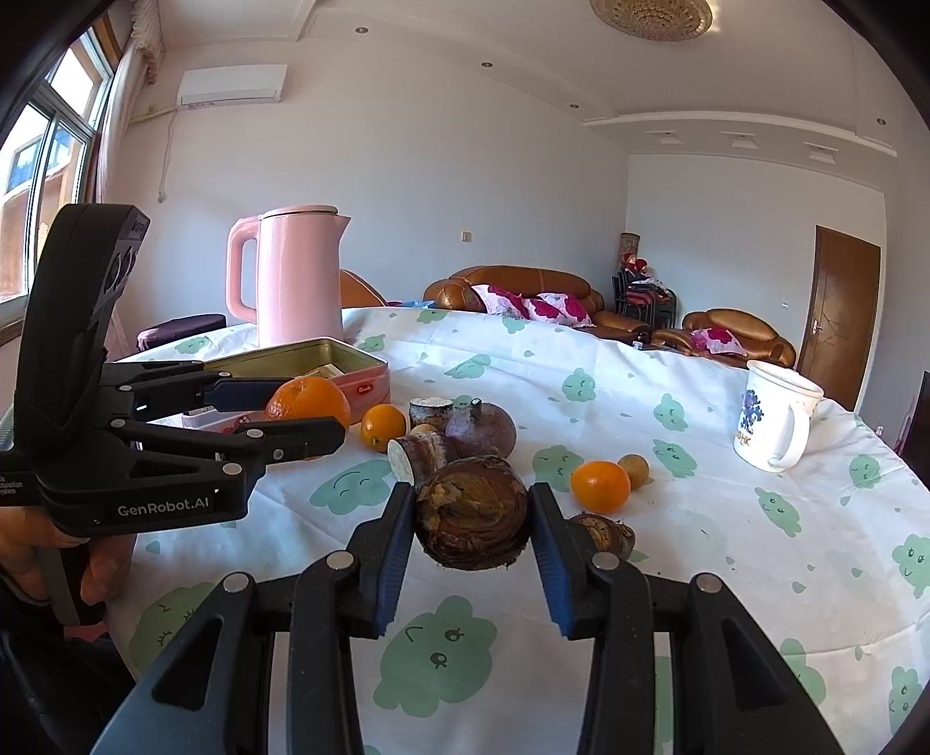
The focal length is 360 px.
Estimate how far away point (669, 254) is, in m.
3.653
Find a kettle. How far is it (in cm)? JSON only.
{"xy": [298, 305], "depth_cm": 44.6}
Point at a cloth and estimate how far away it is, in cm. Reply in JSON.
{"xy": [586, 386], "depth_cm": 43.5}
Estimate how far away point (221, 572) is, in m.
0.140
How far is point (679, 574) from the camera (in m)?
0.163
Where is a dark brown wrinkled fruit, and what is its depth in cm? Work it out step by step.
Pixel: (472, 522)
Endpoints: (416, 519), (527, 508)
Span in the image = √((527 - 416)² + (519 - 508)²) = 112 px
Physical span ≈ 3.4 cm
Distance = focal length · physical span / span in the image = 360 · 3.4 / 112 = 10.9 cm
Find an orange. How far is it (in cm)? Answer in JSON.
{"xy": [598, 483], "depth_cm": 21.2}
